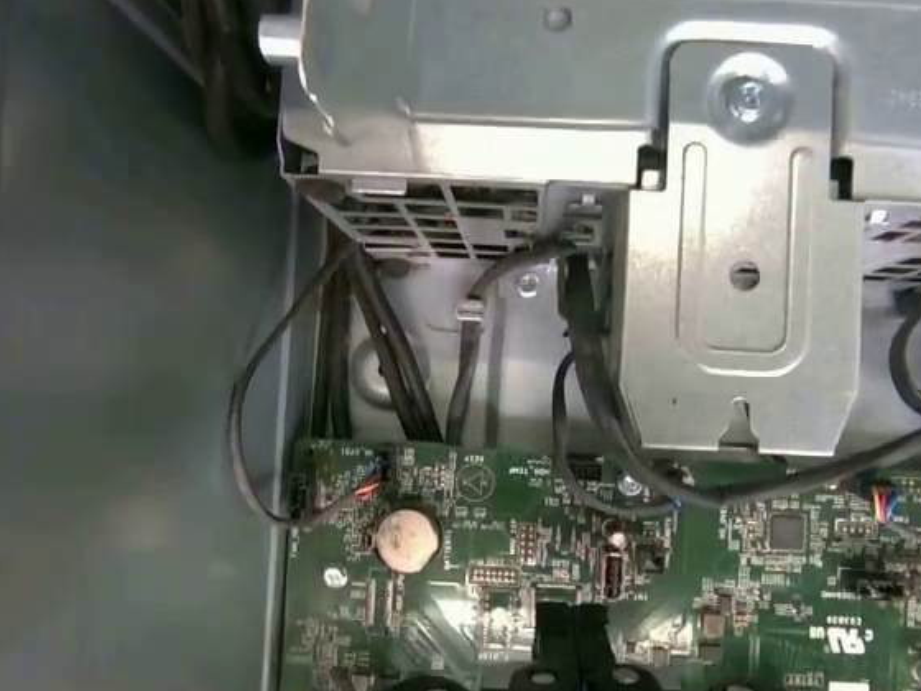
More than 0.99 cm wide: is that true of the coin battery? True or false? true
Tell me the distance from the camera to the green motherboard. Looks like 21.1 cm.
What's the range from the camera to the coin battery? Maybe 20.6 cm.
